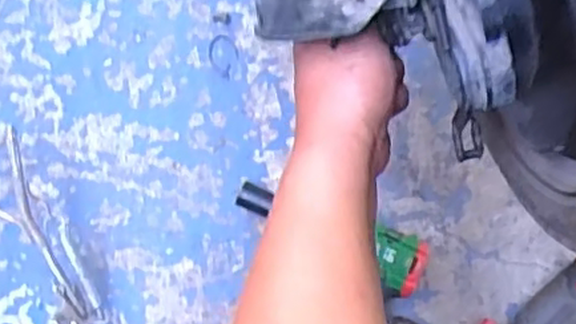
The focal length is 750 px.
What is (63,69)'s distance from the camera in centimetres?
77.7

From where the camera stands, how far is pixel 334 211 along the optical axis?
397 mm

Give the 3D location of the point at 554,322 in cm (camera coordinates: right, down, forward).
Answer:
(24.9, 14.9, 70.1)

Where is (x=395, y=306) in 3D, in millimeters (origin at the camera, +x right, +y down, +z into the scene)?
(108, 143, 749)

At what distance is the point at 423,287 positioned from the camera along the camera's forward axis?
2.470ft

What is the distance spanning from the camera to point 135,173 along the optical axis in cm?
76.8

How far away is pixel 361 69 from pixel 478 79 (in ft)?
0.22

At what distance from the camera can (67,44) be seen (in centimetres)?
77.8

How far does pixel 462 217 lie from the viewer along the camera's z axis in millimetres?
761

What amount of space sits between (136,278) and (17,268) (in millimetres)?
117

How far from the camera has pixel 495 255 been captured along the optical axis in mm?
757

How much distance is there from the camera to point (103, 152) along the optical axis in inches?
30.29

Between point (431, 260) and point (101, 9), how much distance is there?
0.43 m

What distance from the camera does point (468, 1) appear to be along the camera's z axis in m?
0.43

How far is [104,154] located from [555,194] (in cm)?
45.5

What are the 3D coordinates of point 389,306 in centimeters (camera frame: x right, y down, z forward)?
(10.1, 14.4, 75.1)
